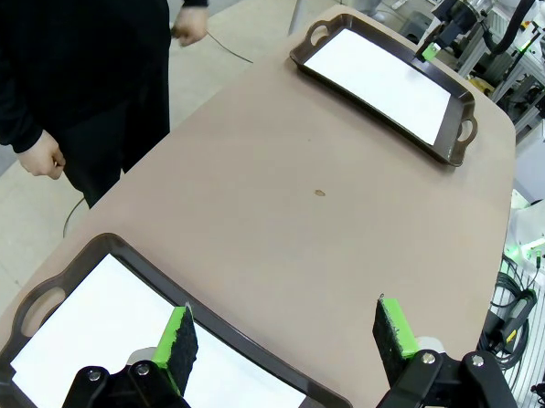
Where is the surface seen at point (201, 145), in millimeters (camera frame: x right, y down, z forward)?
(-107, -89, 488)

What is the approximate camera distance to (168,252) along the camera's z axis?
40.5 centimetres

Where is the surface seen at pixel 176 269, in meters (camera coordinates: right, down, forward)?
(-0.121, 0.082, 0.398)

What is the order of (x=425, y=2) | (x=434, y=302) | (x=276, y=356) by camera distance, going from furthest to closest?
1. (x=425, y=2)
2. (x=434, y=302)
3. (x=276, y=356)

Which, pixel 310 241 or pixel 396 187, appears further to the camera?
pixel 396 187

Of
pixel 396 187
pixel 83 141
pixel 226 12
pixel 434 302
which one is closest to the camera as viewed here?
pixel 434 302

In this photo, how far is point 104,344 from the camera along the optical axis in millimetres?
335

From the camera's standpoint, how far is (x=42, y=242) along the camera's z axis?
1248mm

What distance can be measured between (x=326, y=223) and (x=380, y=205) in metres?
0.103

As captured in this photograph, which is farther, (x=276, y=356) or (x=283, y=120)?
(x=283, y=120)

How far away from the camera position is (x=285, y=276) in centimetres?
42.3

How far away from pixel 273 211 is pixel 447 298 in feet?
1.008

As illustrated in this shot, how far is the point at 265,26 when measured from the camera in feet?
7.113

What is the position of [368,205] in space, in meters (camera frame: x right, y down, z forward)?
(0.150, 0.002, 0.498)

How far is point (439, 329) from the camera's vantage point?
42.9 centimetres

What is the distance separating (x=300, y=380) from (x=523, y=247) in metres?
0.723

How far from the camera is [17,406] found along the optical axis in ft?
0.875

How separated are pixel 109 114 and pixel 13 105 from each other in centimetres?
20.9

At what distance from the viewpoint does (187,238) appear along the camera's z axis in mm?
419

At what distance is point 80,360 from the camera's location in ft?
1.044

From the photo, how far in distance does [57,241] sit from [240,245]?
1.260 m

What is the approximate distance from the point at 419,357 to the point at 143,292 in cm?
35.6

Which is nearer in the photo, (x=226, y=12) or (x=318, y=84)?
(x=318, y=84)
